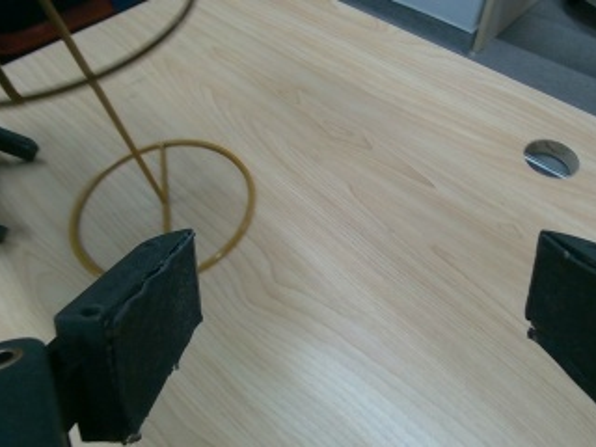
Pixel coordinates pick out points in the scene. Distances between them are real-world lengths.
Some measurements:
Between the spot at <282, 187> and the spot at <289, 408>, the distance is 0.185 meters.
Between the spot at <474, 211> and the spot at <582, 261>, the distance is 0.279 meters.
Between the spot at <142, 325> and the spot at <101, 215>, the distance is 0.326 meters.
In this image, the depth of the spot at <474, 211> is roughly 0.334 meters.
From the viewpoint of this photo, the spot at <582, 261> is 0.073 meters away.
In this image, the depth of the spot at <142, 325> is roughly 0.072 meters.
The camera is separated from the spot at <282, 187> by 0.366 meters.
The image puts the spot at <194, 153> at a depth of 0.398 meters.
